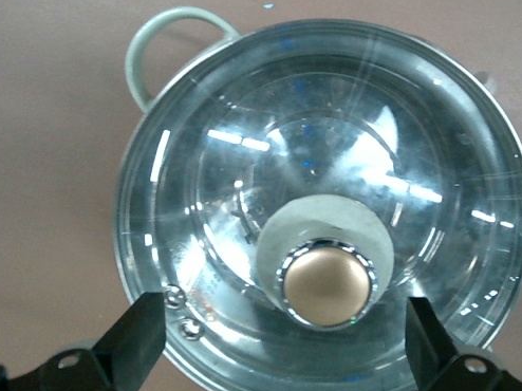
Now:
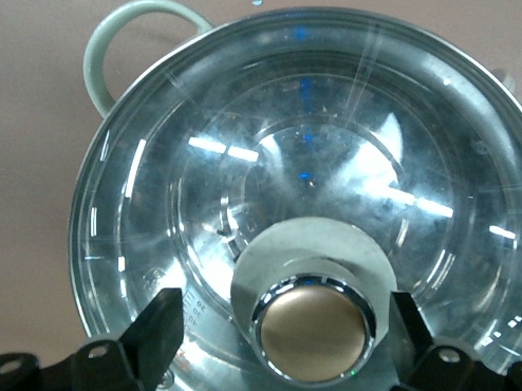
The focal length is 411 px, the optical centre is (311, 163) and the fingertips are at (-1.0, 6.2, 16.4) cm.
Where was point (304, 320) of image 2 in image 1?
[320, 275]
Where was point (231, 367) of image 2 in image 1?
[246, 329]
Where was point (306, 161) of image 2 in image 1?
[312, 150]
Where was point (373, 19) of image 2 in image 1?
[373, 29]
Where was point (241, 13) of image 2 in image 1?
[256, 17]
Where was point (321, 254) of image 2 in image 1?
[332, 225]
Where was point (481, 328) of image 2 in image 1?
[460, 299]
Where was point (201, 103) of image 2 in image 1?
[219, 99]
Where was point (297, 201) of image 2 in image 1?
[303, 186]
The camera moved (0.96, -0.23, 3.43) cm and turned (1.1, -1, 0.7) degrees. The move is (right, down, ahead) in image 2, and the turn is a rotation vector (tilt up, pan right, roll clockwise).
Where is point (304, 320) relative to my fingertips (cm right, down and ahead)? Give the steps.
In image 1: (320, 275)
Lens distortion: small
Without the rotation = (320, 275) rotated by (-1.1, 1, -0.7) degrees = (329, 283)
Parallax in y = 283 - 320 = -37 px
Pixels from centre = 283 - 163 = 120 px
Depth = (focal length * move down - pixels from centre * move ahead) / parallax = (411 * (-0.23) - 120 * 3.43) / (-37) = (-94.53 - 411.6) / (-37) = -506.13 / (-37) = 13.7 cm
Right of the camera = (x - centre x) * depth / focal length = (304 - 311) * 13.7 / 411 = -0.2 cm
Down from the camera = (y - centre y) * depth / focal length = (320 - 163) * 13.7 / 411 = 5.2 cm
From the fingertips = (right, down, depth) - fingertips = (-0.2, 5.2, 13.7) - (-1.0, 6.2, 16.4) = (0.8, -1.0, -2.7) cm
Would closing now pinch that exact spot? maybe
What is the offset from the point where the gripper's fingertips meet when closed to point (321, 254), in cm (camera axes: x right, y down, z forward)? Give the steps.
In image 1: (332, 225)
Lens distortion: small
Without the rotation = (332, 225) rotated by (-1.1, 1, -0.7) degrees = (340, 233)
Parallax in y = 233 - 254 = -21 px
Pixels from centre = 233 - 163 = 70 px
Depth = (focal length * move down - pixels from centre * move ahead) / parallax = (411 * (-0.23) - 70 * 3.43) / (-21) = (-94.53 - 240.1) / (-21) = -334.63 / (-21) = 15.9 cm
Right of the camera = (x - centre x) * depth / focal length = (321 - 311) * 15.9 / 411 = 0.4 cm
Down from the camera = (y - centre y) * depth / focal length = (254 - 163) * 15.9 / 411 = 3.5 cm
From the fingertips = (right, down, depth) - fingertips = (0.4, 3.5, 15.9) - (-1.0, 6.2, 16.4) = (1.4, -2.7, -0.5) cm
Would closing now pinch that exact spot? no
